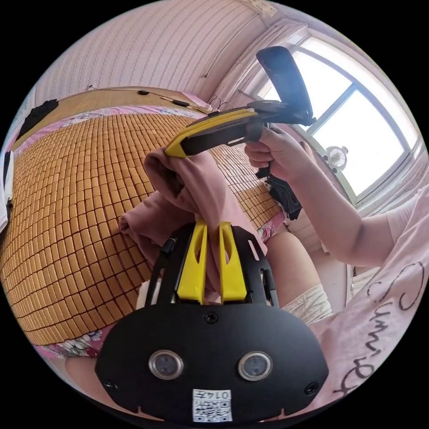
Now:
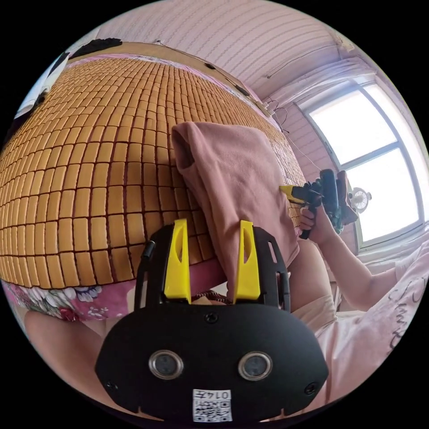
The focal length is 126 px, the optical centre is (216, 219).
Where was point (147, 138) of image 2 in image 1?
[89, 221]
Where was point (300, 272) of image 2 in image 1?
[277, 271]
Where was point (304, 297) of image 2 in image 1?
[284, 297]
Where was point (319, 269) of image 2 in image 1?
[298, 261]
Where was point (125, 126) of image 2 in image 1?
[73, 218]
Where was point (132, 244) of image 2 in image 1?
[106, 302]
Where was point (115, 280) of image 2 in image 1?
[105, 326]
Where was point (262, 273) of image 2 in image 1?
on the gripper
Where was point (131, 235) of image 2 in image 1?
[103, 297]
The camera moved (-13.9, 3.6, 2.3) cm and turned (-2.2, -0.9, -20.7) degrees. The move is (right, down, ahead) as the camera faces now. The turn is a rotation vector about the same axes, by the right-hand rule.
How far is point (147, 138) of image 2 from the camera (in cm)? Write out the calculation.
Same point in image 1: (89, 221)
Lens distortion: too large to triangulate
Estimated depth ≈ 16.8 cm
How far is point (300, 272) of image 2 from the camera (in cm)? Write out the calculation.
Same point in image 1: (277, 271)
Lens distortion: too large to triangulate
Estimated depth ≈ 32.3 cm
